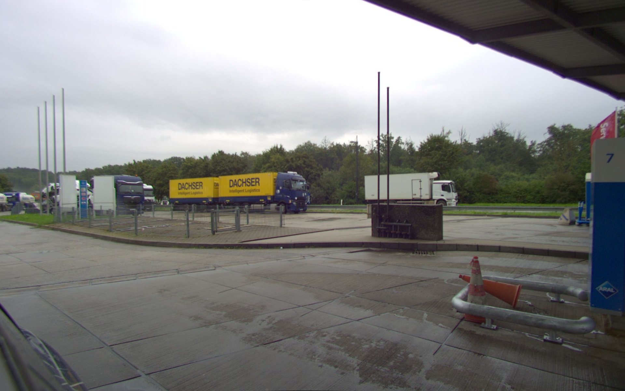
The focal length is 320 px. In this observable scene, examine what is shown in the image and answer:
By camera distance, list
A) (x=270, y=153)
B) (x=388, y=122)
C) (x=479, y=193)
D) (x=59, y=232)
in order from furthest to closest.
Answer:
(x=270, y=153) → (x=479, y=193) → (x=59, y=232) → (x=388, y=122)

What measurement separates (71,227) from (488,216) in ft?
84.9

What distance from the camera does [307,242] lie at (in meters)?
9.68

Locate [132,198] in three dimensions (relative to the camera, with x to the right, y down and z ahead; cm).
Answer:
(-1599, 39, 2965)

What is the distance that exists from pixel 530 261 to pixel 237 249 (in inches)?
292

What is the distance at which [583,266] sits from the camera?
22.3 ft

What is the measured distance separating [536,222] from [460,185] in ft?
74.0

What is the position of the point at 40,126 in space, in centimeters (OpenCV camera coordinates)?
(-2471, -609, 3003)

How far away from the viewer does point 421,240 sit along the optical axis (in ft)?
31.7

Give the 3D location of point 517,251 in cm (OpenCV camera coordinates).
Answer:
(532, 141, 823)

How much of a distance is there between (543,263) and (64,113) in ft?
102

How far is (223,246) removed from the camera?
9.74 m

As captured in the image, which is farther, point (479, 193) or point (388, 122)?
point (479, 193)

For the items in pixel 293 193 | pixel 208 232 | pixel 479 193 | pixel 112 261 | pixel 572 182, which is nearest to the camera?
pixel 112 261

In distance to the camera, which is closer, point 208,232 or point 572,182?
point 208,232

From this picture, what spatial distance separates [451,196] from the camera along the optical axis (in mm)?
34351

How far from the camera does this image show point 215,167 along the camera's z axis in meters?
60.1

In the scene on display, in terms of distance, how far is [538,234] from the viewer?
40.7ft

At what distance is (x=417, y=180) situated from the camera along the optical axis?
118 ft

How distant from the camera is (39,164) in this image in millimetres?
29934

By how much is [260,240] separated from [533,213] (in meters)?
20.9

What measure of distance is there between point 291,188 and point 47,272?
24.1m
